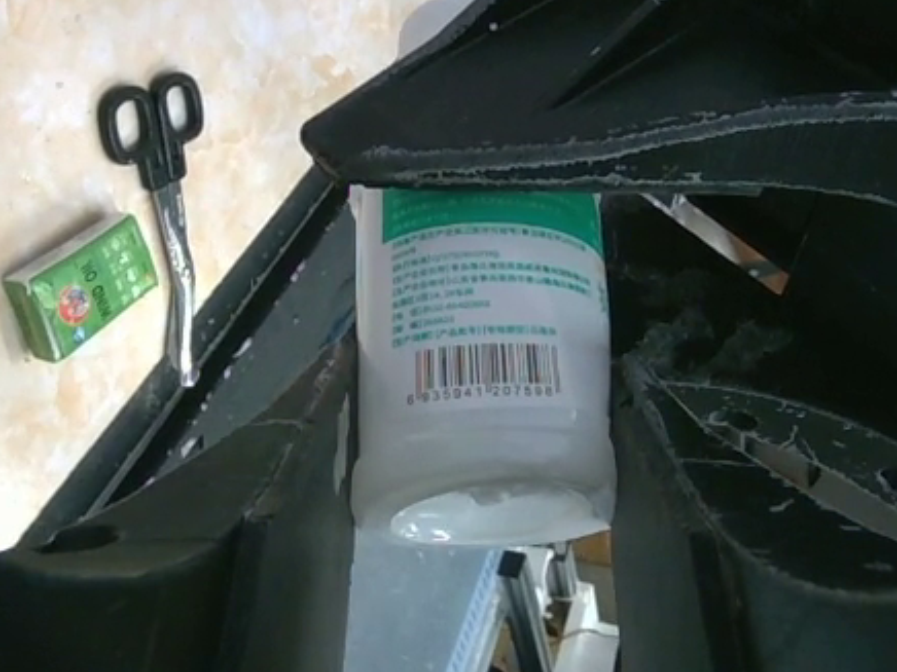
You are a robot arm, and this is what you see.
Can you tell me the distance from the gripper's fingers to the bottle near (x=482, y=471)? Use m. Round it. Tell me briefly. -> roughly 0.03m
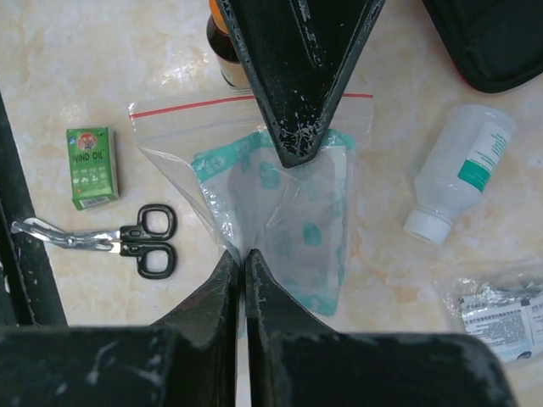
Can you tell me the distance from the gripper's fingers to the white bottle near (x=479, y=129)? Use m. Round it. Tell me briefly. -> roughly 0.20m
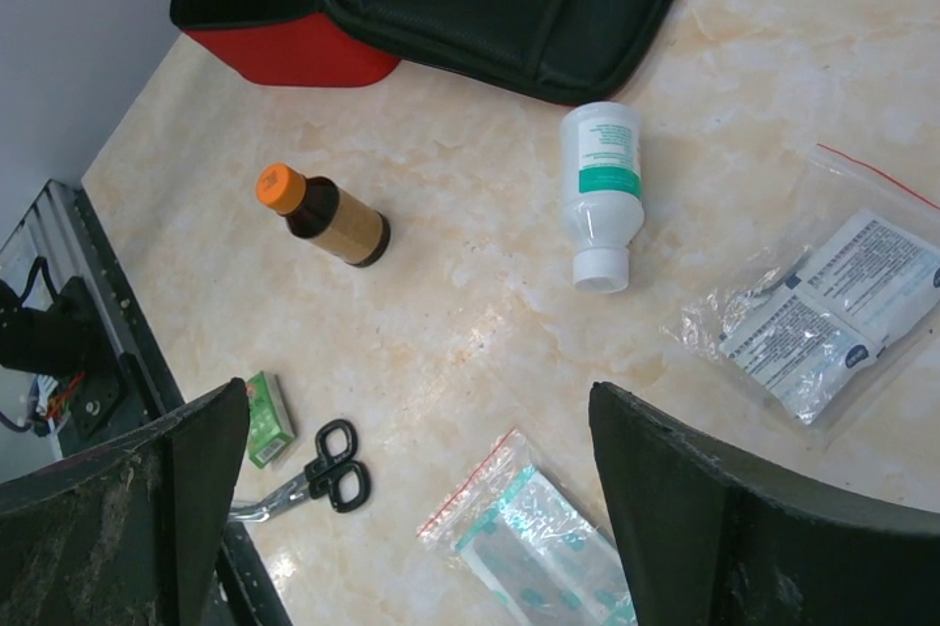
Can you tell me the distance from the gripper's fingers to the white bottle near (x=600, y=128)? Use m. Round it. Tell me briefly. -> roughly 0.22m
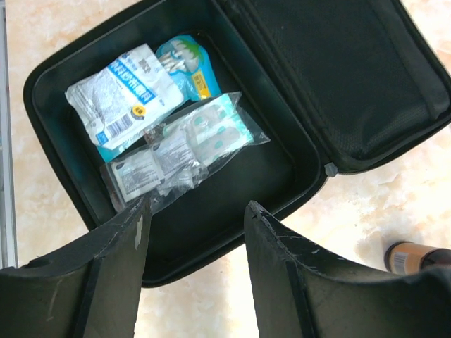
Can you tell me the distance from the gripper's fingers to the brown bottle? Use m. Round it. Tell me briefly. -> roughly 0.27m
